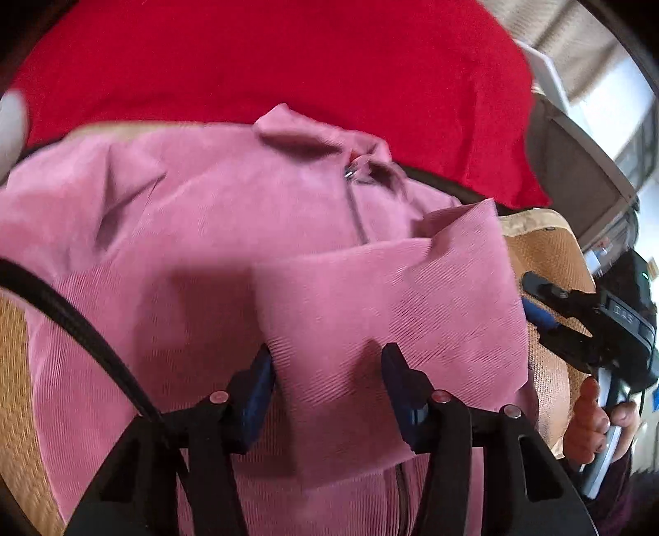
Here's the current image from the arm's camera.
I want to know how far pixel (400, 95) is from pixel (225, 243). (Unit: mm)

About 421 millimeters.

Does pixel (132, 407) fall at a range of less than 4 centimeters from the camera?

No.

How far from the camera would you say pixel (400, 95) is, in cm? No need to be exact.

About 35 centimeters.

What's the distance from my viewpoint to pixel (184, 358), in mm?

About 118 millimeters.

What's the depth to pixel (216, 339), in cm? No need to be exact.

About 13 centimeters.

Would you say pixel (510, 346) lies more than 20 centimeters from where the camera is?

No.

